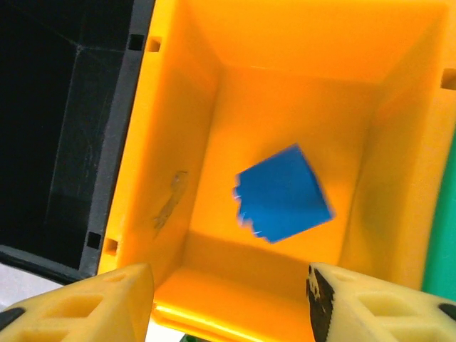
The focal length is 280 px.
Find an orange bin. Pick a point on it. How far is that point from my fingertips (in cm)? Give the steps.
Where the fingertips would meet: at (229, 277), depth ≈ 9.3 cm
Orange bin: at (384, 179), depth ≈ 12.1 cm
Ahead = object depth - fingertip depth = 12.1 - 9.3 = 2.8 cm
Right of the fingertips ≈ 6.8 cm
Down from the fingertips ≈ -3.2 cm
Distance = sqrt(ahead^2 + right^2 + down^2) = sqrt(2.8^2 + 6.8^2 + (-3.2)^2) = 8.0 cm
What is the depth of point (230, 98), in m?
0.187
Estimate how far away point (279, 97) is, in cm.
18.0
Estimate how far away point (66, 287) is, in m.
0.072
